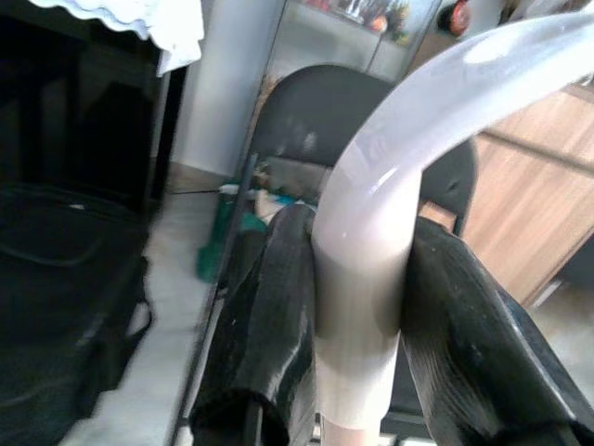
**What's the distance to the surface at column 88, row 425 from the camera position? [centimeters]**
~73.8 centimeters.

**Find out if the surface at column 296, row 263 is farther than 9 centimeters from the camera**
No.

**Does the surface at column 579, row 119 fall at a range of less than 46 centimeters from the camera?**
No.

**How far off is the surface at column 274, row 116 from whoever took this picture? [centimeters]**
~61.0 centimeters.

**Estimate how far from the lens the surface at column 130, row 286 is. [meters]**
~0.792 meters.

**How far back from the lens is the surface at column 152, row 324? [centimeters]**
~89.5 centimeters.

